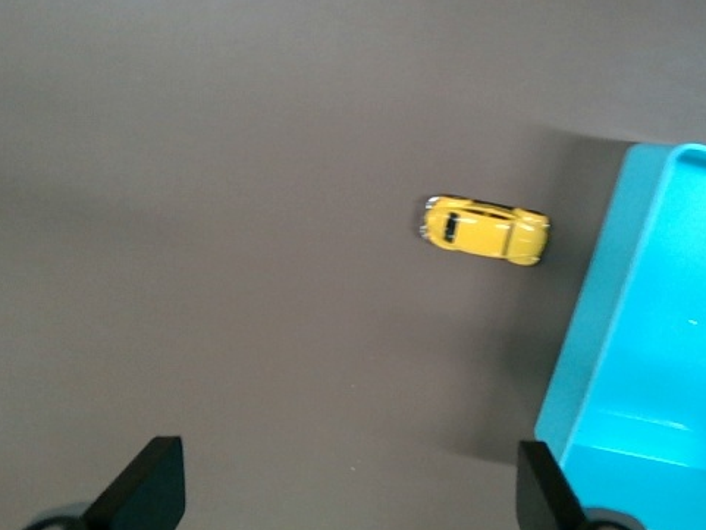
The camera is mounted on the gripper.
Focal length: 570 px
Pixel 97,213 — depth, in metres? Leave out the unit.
0.53
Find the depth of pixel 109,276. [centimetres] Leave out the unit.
55
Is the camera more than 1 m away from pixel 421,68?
no
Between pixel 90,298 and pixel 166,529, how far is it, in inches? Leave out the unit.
18
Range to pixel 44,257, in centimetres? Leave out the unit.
55
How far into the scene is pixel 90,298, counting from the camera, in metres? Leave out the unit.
0.56
